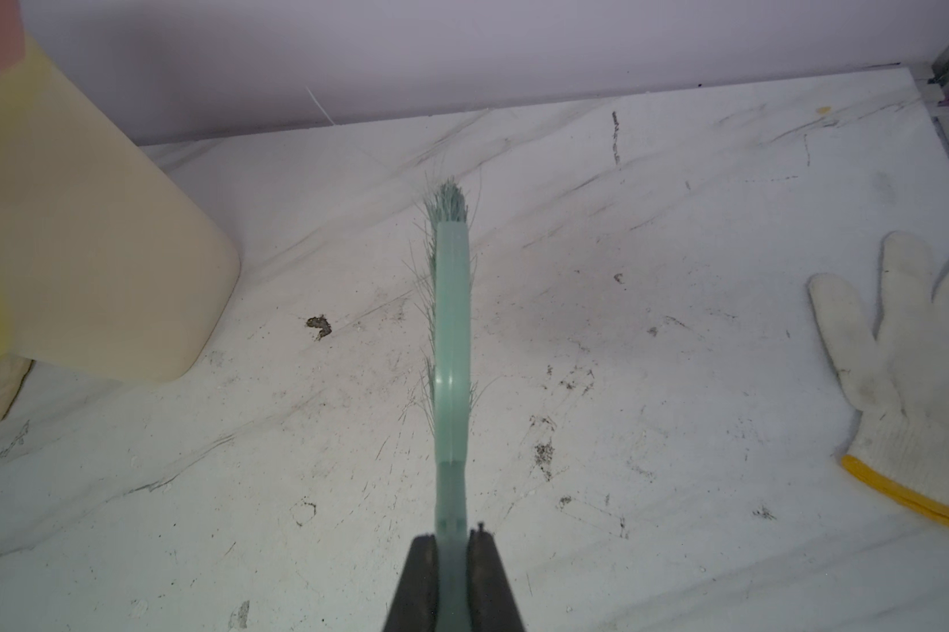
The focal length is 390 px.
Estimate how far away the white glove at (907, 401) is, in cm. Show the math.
Physical size: about 20.9 cm
Edges: (907, 234), (907, 506)
Apparent size = 506 - 234 = 272 px
Distance from the camera = focal length * physical size / apparent size = 390 * 20.9 / 272 = 30.0 cm
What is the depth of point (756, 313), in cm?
32.9
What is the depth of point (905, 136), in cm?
35.9
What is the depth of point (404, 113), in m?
0.513
